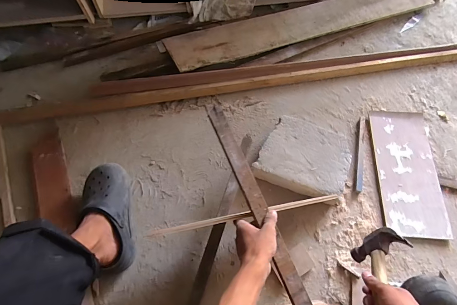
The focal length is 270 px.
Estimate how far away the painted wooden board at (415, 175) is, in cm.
82.0
